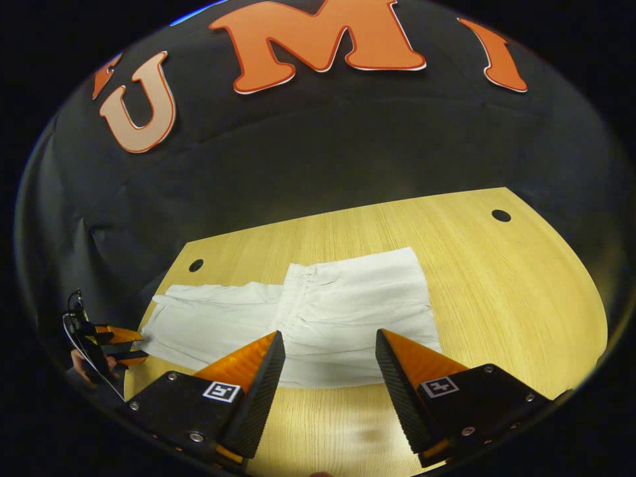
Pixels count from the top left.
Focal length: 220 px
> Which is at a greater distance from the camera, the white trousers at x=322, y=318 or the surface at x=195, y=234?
The surface at x=195, y=234
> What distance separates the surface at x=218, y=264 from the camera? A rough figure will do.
55 centimeters
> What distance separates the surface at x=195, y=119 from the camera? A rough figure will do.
32 centimeters
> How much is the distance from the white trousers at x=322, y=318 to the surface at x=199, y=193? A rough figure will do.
47 centimeters
